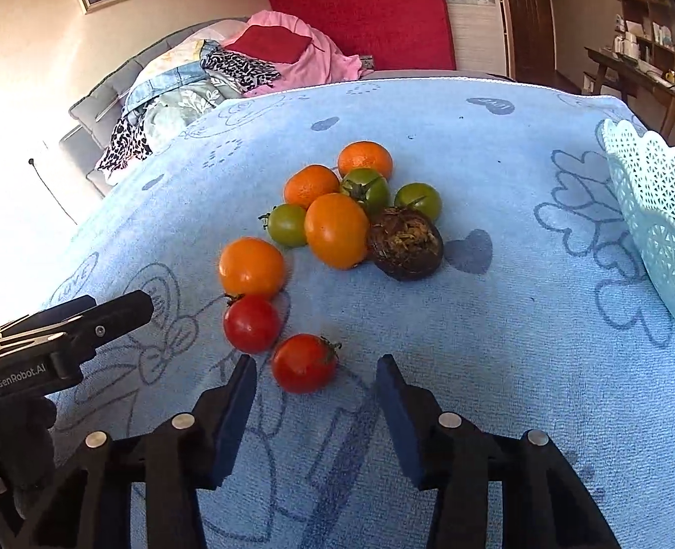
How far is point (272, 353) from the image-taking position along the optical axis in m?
0.15

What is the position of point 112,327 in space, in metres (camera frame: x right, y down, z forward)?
(-0.106, 0.025, 0.116)

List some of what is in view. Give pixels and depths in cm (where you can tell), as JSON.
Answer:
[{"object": "blue towel", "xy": [492, 358], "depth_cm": 12.4}, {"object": "light blue lace basket", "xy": [665, 228]}, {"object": "dark brown fruit", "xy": [406, 243], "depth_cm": 14.7}]

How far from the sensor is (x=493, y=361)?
12.3 centimetres

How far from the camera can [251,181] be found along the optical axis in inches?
10.76

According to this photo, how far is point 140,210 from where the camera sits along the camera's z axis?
0.30 meters

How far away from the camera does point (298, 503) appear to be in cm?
9.8

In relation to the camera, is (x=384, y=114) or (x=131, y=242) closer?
(x=131, y=242)

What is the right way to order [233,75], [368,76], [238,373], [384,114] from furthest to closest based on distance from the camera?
[368,76] → [233,75] → [384,114] → [238,373]

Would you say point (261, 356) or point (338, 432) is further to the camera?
point (261, 356)

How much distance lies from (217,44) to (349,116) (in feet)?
5.23

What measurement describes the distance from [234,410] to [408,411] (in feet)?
0.17

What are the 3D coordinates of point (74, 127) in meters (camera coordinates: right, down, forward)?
(-1.438, -0.854, 1.081)

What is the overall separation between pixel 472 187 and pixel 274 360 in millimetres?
182

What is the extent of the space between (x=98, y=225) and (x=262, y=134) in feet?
0.82

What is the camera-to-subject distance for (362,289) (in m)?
0.17

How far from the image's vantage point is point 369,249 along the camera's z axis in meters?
0.16

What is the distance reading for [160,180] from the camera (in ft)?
1.12
